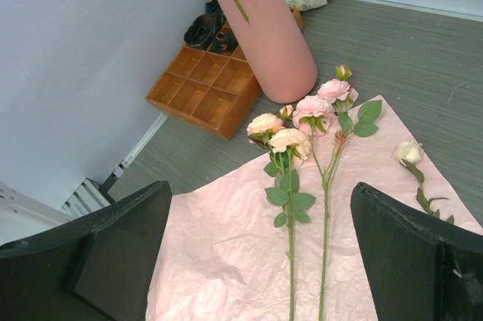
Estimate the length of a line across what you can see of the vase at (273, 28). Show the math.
True span ≈ 10.3 cm
Edge pixels: (239, 46), (294, 18)
Apparent span = √((294 − 239)² + (46 − 18)²) = 62 px
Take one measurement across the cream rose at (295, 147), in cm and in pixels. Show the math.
True span ≈ 7.1 cm
Edge pixels: (275, 134), (308, 155)
Apparent span = √((308 − 275)² + (155 − 134)²) = 39 px
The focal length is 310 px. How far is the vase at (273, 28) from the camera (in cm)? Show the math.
Distance from the camera = focal length × true span / apparent span = 310 × 10.3 / 62 = 51.5 cm
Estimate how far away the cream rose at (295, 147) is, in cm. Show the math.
Distance from the camera = focal length × true span / apparent span = 310 × 7.1 / 39 = 56.4 cm
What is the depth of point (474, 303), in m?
0.06
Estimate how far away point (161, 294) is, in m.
0.54
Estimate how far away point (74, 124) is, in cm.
71.4
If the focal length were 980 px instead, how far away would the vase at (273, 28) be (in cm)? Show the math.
Distance from the camera = focal length × true span / apparent span = 980 × 10.3 / 62 = 162.8 cm
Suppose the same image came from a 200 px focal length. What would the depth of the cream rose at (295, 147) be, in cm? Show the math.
Distance from the camera = focal length × true span / apparent span = 200 × 7.1 / 39 = 36.4 cm
